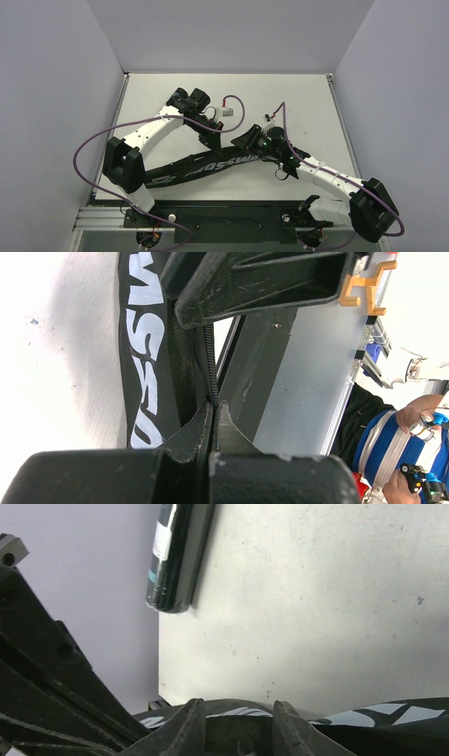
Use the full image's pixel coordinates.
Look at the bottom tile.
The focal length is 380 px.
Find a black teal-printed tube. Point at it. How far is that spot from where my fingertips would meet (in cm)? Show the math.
Where the fingertips would meet: pixel (237, 708), depth ≈ 14.9 cm
Black teal-printed tube: pixel (179, 532), depth ≈ 47.6 cm
Ahead = object depth − fingertip depth = 47.6 − 14.9 = 32.7 cm
Right of the fingertips ≈ -8.0 cm
Down from the fingertips ≈ -18.1 cm
Straight-line distance = √(ahead² + right² + down²) = √(32.7² + (-8.0)² + (-18.1)²) = 38.2 cm
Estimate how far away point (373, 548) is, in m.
0.28
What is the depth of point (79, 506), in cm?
60.6
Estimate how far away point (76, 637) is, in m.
0.68
